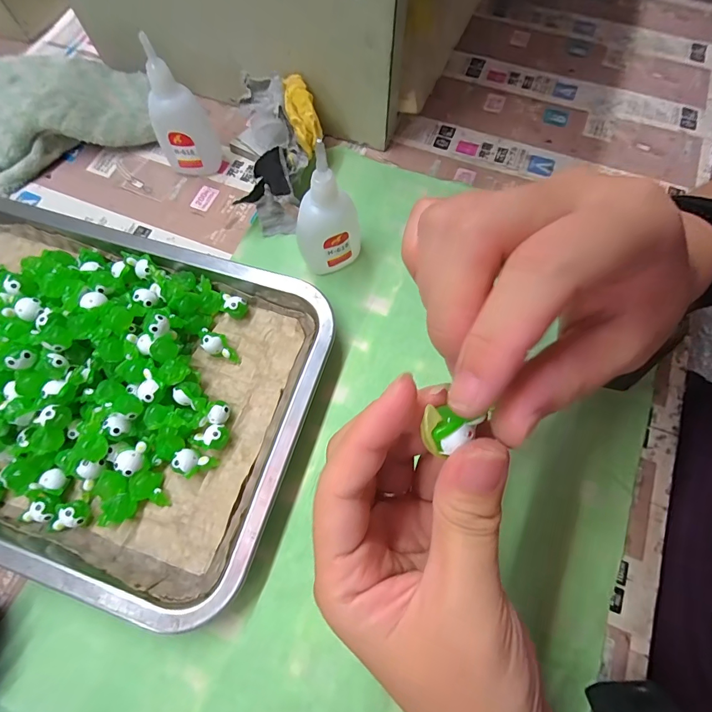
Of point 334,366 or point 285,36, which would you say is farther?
point 285,36

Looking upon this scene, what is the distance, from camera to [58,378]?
227mm

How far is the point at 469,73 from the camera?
36.5cm

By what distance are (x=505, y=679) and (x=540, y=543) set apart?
132mm

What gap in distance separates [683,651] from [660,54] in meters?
0.468

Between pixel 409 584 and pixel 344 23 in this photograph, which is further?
pixel 344 23

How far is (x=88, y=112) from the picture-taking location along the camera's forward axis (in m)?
0.318

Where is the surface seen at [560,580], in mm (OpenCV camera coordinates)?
(113, 125, 218)

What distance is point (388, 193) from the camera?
0.319 metres

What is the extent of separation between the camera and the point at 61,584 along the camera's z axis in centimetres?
20.4

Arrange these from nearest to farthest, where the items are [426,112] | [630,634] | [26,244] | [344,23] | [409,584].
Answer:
[409,584], [630,634], [344,23], [26,244], [426,112]

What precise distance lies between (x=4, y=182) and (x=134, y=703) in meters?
0.380

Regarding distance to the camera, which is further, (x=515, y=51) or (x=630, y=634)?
(x=515, y=51)

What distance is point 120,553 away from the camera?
0.225 meters

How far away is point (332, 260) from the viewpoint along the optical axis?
283mm

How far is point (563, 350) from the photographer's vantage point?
11.8 centimetres

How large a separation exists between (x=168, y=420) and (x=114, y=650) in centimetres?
12.4

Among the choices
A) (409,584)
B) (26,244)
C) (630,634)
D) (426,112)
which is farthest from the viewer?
(426,112)

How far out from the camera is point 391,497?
0.160 metres

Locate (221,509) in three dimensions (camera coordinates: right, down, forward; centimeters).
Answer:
(-7.9, 9.1, 23.2)

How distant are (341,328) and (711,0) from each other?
47.4cm

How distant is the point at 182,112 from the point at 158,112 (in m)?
0.017

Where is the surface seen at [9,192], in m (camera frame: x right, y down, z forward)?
(-0.284, -0.134, 0.322)
